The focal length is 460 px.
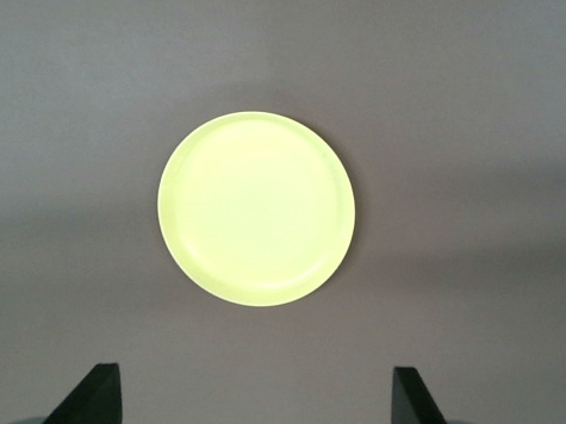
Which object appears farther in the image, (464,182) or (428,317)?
(428,317)

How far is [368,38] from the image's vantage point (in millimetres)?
398

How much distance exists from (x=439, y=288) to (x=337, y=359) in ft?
0.410

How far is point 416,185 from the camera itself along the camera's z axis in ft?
1.379

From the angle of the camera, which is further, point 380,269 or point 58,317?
point 58,317

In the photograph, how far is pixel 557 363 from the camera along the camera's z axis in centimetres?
43.9

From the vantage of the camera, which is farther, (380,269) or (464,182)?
(380,269)

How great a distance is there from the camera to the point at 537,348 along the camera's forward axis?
1.437ft

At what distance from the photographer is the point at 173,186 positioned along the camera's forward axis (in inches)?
17.34

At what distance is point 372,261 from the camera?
17.42 inches

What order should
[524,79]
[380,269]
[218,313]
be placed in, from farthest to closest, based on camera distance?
1. [218,313]
2. [380,269]
3. [524,79]

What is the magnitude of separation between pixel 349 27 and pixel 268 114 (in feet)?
0.338

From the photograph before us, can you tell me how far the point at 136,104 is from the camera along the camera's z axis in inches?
17.29

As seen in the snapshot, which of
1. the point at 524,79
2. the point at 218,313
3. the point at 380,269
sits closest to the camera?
the point at 524,79

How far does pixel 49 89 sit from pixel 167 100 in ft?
0.392

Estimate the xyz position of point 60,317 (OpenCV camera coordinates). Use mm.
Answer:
(-243, 115, 505)

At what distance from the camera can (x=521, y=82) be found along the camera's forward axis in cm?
38.8

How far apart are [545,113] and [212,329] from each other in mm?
376

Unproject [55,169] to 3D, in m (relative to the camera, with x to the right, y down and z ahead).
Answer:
(-0.229, -0.043, 0.466)

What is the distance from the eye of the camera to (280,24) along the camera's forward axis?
1.329ft

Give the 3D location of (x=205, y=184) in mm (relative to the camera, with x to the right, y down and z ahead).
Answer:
(-74, -27, 441)

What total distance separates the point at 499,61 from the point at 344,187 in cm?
17.0

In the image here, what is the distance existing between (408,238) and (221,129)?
0.202 m
